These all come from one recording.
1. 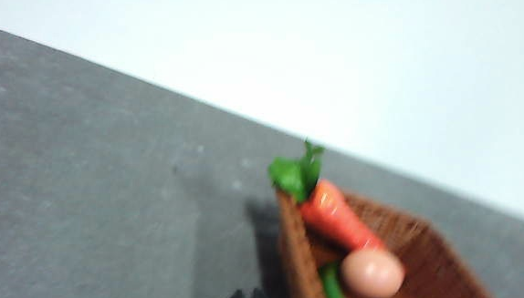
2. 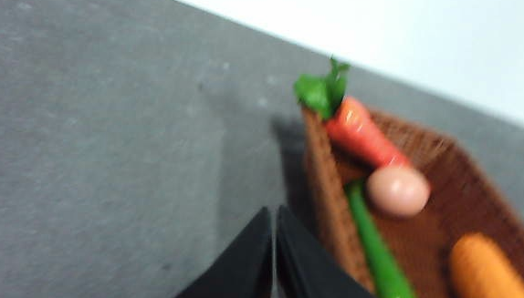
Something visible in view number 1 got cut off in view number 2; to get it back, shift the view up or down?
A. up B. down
A
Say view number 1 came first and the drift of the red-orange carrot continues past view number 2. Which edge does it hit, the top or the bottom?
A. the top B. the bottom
A
